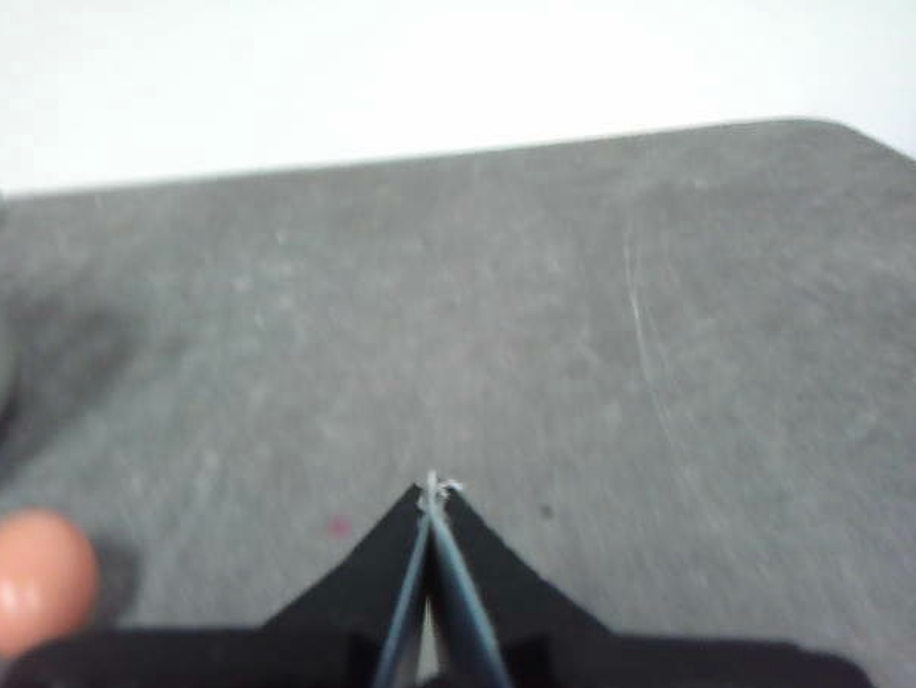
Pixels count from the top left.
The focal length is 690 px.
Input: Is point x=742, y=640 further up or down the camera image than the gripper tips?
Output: Point x=742, y=640 is further down in the camera image.
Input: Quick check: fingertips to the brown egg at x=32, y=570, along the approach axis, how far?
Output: Around 3.6 inches to go.
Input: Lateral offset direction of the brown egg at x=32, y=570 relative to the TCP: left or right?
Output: Hmm, left.
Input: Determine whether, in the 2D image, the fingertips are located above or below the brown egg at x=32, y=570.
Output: The fingertips appear above the brown egg at x=32, y=570 in the 2D image.
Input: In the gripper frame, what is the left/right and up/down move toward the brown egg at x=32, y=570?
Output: The gripper should go 5.7 inches to the left and 3.4 inches down.
